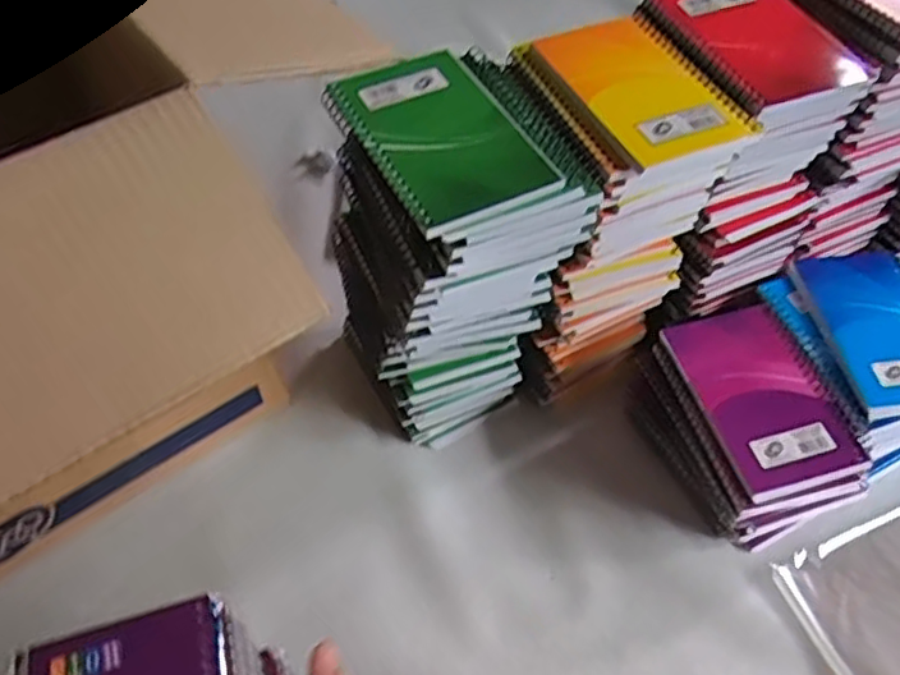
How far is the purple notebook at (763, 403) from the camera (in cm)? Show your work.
Opposite edges: (714, 316), (812, 485)
True size ≈ 12.8 cm
Apparent size = sqrt((812 - 714)^2 + (485 - 316)^2) = 195 px
Focal length ≈ 750 px
Distance from the camera = focal length * true size / apparent size = 750 * 12.8 / 195 = 49.2 cm
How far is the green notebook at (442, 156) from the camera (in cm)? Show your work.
Opposite edges: (323, 92), (561, 185)
True size ≈ 13.9 cm
Apparent size = sqrt((561 - 323)^2 + (185 - 92)^2) = 256 px
Distance from the camera = focal length * true size / apparent size = 750 * 13.9 / 256 = 40.7 cm
